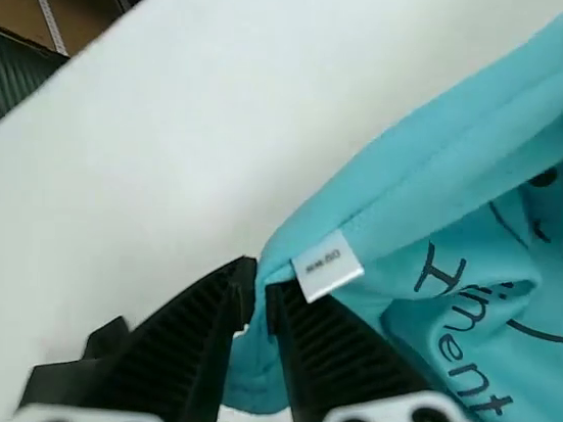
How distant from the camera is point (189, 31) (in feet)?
1.005

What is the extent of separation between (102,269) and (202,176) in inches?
3.71

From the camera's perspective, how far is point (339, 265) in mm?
111

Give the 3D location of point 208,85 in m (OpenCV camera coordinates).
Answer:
(-0.046, -0.080, 0.293)

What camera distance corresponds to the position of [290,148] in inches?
10.31

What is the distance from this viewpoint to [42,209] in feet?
1.109

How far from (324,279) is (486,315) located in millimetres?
107

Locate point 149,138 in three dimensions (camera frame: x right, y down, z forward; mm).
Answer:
(-88, -48, 307)

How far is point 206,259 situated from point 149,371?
0.186m

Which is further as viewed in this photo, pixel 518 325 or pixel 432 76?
pixel 432 76

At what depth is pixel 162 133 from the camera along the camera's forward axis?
303mm

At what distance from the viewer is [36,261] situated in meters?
0.333

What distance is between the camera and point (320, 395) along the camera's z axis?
84 mm

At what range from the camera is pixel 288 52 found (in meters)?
0.272

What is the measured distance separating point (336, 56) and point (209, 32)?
0.092m

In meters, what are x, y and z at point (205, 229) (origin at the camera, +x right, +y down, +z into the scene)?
(-0.045, 0.011, 0.278)

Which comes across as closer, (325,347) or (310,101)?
(325,347)

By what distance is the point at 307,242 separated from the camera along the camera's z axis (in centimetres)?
11.9

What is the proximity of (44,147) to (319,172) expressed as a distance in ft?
0.730

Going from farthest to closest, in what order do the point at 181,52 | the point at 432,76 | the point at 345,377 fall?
1. the point at 181,52
2. the point at 432,76
3. the point at 345,377

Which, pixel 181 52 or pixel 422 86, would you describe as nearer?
pixel 422 86

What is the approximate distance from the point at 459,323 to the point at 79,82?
306mm

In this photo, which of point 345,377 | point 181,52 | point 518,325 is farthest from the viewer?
point 181,52
